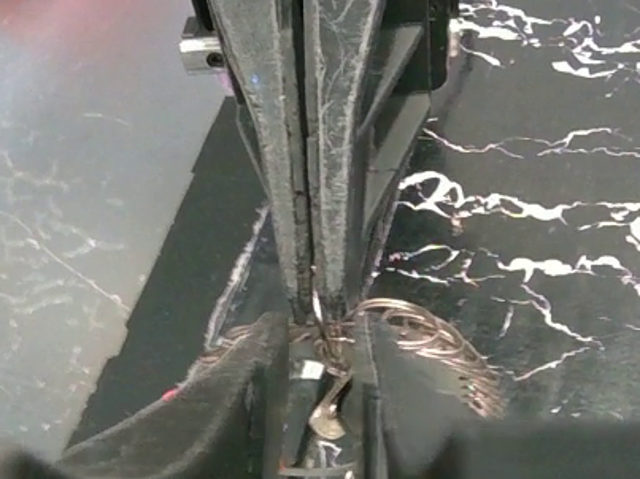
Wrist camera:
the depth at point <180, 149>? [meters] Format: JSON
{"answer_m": 0.447}
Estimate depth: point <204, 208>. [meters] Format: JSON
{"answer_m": 0.414}
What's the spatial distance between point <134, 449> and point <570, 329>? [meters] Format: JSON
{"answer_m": 0.281}
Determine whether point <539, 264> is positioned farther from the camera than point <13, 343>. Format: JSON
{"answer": false}
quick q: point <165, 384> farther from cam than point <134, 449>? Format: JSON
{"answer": true}
